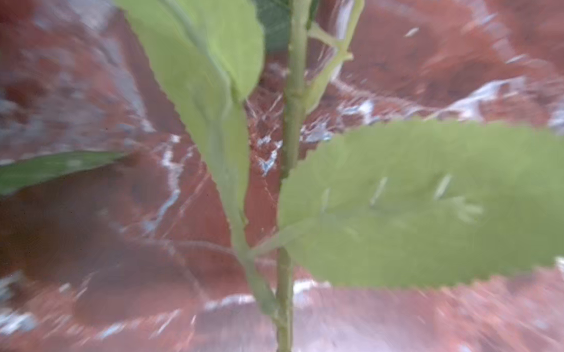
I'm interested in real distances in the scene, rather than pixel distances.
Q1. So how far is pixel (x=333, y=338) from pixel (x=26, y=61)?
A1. 0.142 metres

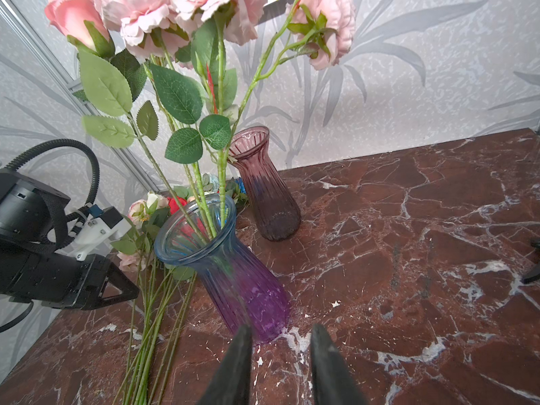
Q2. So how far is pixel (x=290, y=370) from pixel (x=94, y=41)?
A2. 0.456 metres

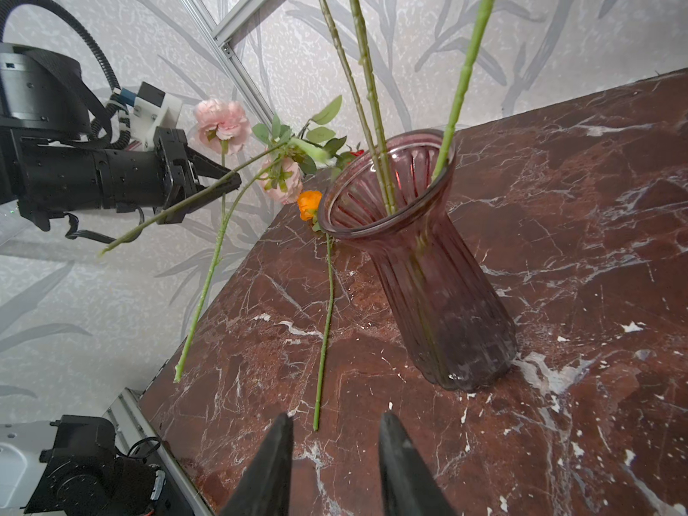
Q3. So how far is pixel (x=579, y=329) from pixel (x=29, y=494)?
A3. 0.562 metres

